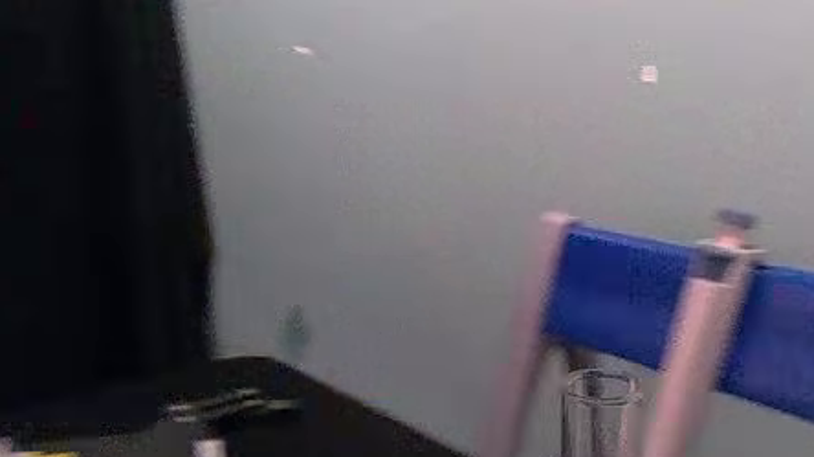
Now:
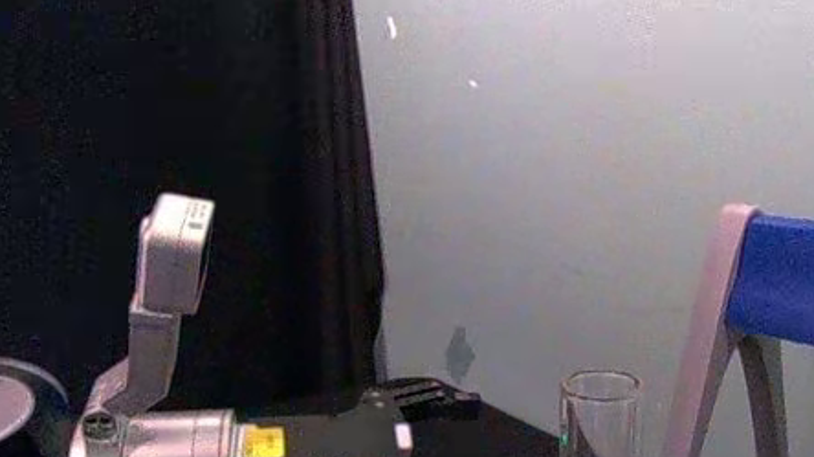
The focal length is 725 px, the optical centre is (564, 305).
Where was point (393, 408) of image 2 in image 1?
[200, 422]
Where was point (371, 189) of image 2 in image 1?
[196, 154]
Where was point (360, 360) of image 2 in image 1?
[187, 336]
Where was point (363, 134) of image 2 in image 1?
[186, 94]
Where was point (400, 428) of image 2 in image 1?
[208, 445]
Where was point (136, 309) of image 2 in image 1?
out of view
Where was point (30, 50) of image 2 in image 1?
out of view
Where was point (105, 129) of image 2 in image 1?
out of view
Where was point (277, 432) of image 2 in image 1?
out of view
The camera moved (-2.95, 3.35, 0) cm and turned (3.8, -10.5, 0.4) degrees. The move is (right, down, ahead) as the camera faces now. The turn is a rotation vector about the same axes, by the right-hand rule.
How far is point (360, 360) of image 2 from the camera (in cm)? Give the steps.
Same point in image 1: (187, 336)
Lens distortion: small
Without the rotation = (187, 336) rotated by (-3.8, 10.5, -0.4) degrees = (342, 383)
Disparity in y = 383 - 360 = 23 px
Pixels from centre = 383 - 305 = 78 px
Depth = (focal length × move down - pixels from centre × move ahead) / disparity = (725 × 3.35 - 78 × 0) / 23 = (2428.75 - 0) / 23 = 2428.75 / 23 = 105.6 cm
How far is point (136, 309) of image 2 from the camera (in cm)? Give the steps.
Same point in image 1: out of view, so can't triangulate
Depth ≈ 31.9 cm
